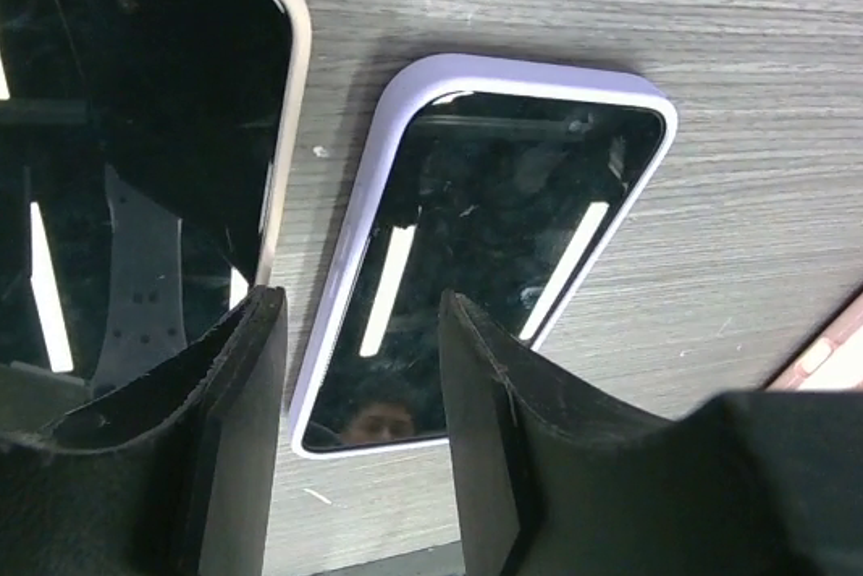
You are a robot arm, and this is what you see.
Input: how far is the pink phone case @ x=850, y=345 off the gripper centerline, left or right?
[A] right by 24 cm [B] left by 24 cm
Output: A
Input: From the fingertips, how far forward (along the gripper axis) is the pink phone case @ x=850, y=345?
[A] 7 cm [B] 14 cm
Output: A
